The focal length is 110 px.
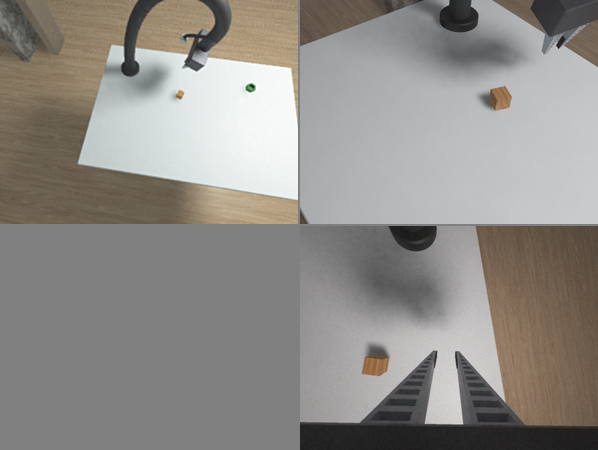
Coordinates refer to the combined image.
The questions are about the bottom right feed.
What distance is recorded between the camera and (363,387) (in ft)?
0.691

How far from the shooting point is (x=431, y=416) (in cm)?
22.4

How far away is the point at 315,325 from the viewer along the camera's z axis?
0.663 feet

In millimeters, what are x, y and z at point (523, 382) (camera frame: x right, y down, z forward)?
(740, 445, 1083)

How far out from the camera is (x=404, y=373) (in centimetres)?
21.8

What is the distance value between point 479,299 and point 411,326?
0.151 meters

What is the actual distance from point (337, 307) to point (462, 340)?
0.247 metres

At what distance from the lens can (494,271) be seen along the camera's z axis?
1.051 metres

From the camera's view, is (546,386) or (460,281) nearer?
(460,281)

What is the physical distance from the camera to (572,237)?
1.137m

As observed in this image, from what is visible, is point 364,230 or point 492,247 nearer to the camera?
point 364,230

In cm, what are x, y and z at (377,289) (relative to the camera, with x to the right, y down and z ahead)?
(-14.0, -9.4, 21.3)

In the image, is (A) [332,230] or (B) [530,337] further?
(B) [530,337]

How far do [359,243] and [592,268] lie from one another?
2029 mm

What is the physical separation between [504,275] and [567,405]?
1465 millimetres

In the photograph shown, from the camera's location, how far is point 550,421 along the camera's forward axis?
1.113 m

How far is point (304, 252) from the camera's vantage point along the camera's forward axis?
20.0cm
